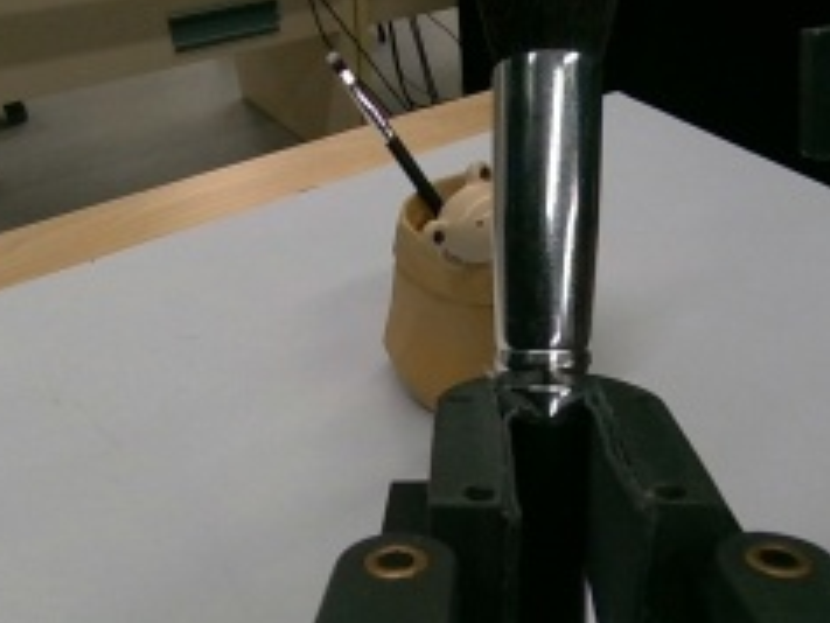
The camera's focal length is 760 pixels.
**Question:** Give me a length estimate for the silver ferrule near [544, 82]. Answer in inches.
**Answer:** 1.4 inches.

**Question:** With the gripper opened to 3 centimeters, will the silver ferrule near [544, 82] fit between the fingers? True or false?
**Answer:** True.

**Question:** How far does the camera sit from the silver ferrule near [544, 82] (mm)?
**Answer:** 80 millimeters.

